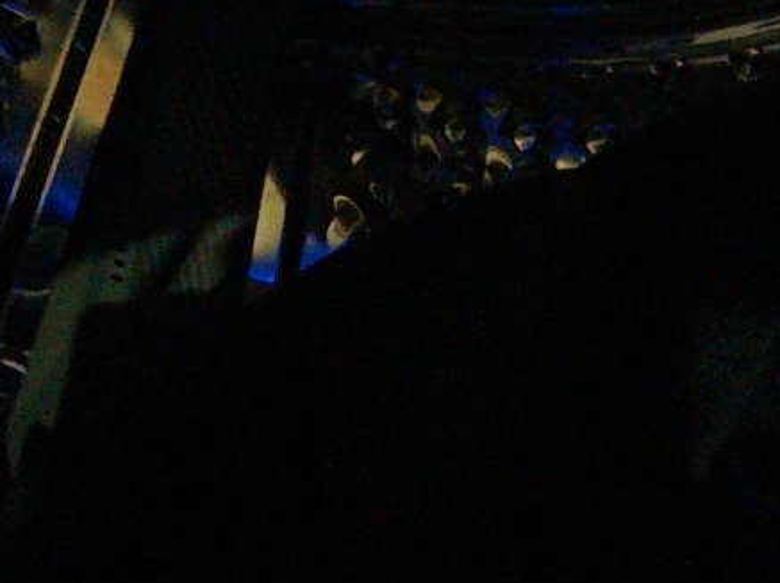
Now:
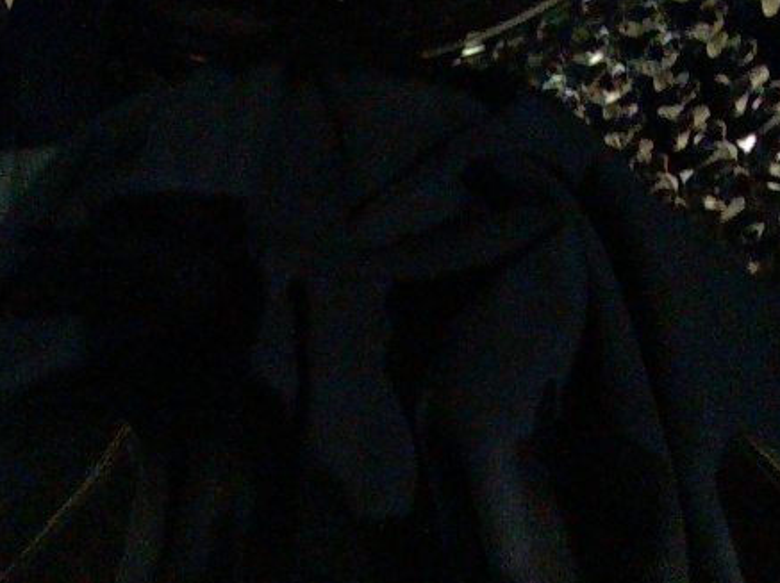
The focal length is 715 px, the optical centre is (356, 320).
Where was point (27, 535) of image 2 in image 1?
on the gripper
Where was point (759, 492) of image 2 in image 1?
on the gripper
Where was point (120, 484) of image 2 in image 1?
on the gripper
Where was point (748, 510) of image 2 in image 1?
on the gripper
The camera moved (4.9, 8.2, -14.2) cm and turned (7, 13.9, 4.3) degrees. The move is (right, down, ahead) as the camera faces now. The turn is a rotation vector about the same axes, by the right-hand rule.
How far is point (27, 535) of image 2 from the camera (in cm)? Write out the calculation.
In image 1: it moves with the camera, so can't triangulate
Depth by eye ≈ 7.7 cm
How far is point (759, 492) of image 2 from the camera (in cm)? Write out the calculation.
In image 1: it moves with the camera, so can't triangulate
Depth by eye ≈ 9.0 cm
